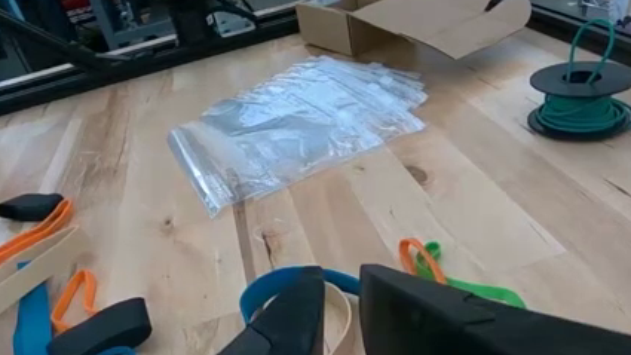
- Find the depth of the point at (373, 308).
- Maybe 9.3 centimeters.
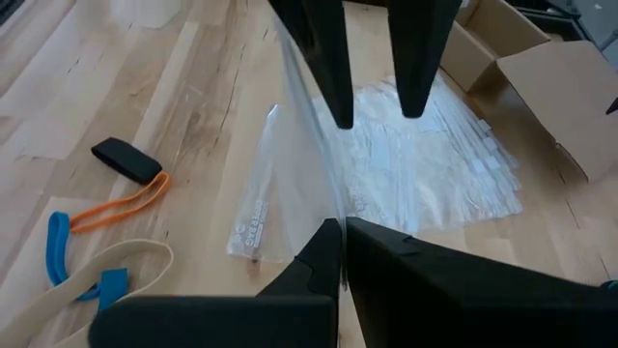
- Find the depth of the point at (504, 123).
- Maybe 35.8 centimeters.
